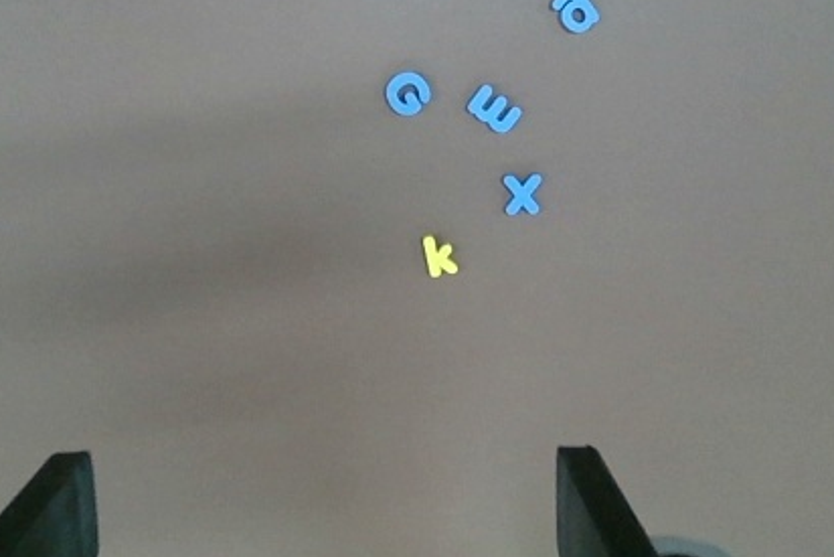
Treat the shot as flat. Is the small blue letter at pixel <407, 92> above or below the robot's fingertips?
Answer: above
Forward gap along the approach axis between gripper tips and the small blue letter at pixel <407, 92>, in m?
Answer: 0.434m
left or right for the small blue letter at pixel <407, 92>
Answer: right
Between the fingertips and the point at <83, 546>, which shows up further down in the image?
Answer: the point at <83, 546>
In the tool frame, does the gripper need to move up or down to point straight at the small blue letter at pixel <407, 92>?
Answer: up
